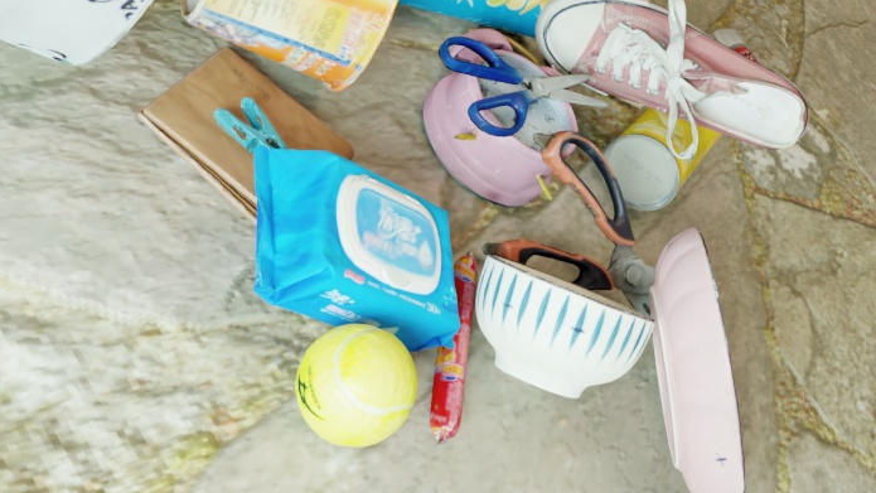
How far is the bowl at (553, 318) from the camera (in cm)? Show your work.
Edges: (477, 288), (642, 354)
Real span ≈ 11.5 cm
Span in pixels = √((642 − 477)² + (354 − 288)²) = 178 px
Focal length ≈ 1160 px
Distance = focal length × real span / span in pixels = 1160 × 11.5 / 178 = 74.9 cm
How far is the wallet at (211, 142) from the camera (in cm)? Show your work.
Edges: (227, 47), (345, 157)
Real span ≈ 10.2 cm
Span in pixels = √((345 − 227)² + (157 − 47)²) = 161 px
Distance = focal length × real span / span in pixels = 1160 × 10.2 / 161 = 73.5 cm
